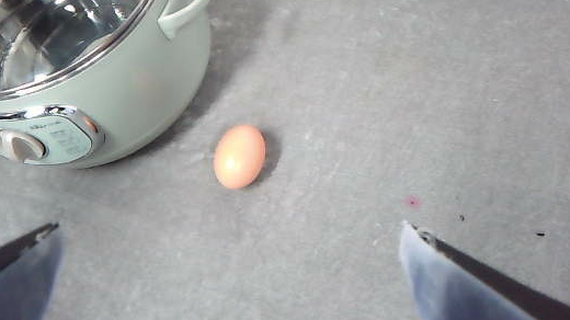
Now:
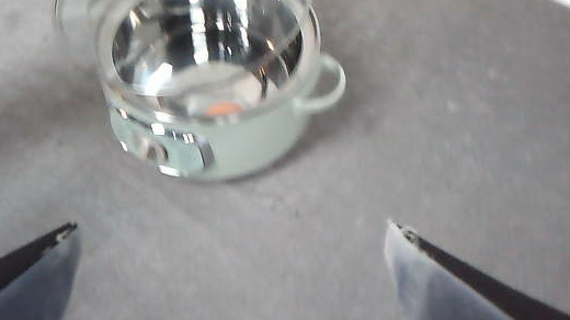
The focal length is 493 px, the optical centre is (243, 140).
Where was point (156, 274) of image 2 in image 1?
[92, 287]
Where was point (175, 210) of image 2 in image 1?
[97, 208]
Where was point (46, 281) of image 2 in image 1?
on the gripper
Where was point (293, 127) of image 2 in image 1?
[182, 58]
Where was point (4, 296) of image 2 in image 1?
on the gripper
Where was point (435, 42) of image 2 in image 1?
out of view
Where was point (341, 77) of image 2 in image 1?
out of view
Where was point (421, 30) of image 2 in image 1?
out of view
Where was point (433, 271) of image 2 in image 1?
on the gripper
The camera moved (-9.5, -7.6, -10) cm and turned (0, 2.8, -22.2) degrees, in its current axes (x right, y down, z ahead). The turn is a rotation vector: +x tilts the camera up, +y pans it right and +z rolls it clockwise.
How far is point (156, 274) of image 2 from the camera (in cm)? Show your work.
Same point in image 1: (92, 287)
Lens distortion: small
Without the rotation = (92, 287) rotated by (0, -2.8, 22.2) degrees = (20, 216)
Shift in x = 20 - 156 = -136 px
Pixels from centre = 20 - 243 = -223 px
Depth = (focal length * move right - pixels from centre * move ahead) / shift = (493 * (-9.5) - (-223) * (-10)) / (-136) = (-4683.5 - 2230) / (-136) = -6913.5 / (-136) = 50.8 cm
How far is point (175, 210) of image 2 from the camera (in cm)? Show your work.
Same point in image 1: (97, 208)
Lens distortion: small
Without the rotation = (97, 208) rotated by (0, -2.8, 22.2) degrees = (56, 143)
Shift in x = 56 - 175 = -119 px
Pixels from centre = 56 - 243 = -187 px
Depth = (focal length * move right - pixels from centre * move ahead) / shift = (493 * (-9.5) - (-187) * (-10)) / (-119) = (-4683.5 - 1870) / (-119) = -6553.5 / (-119) = 55.1 cm
